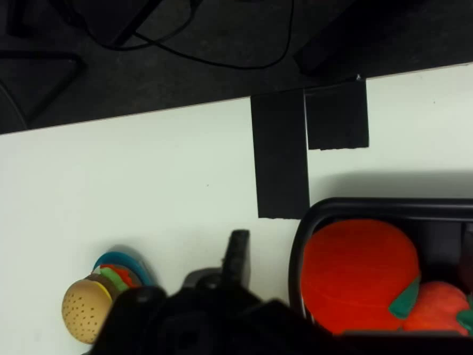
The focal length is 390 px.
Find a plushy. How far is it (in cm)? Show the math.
Location: (361, 265)
Edges: (301, 276), (419, 276)
Apparent size = 419 - 301 = 118 px
Actual size ≈ 8.0 cm
Depth = focal length * actual size / apparent size = 390 * 8.0 / 118 = 26.4 cm
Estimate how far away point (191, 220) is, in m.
0.385
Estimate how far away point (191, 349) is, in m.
0.116
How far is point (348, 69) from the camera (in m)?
1.004
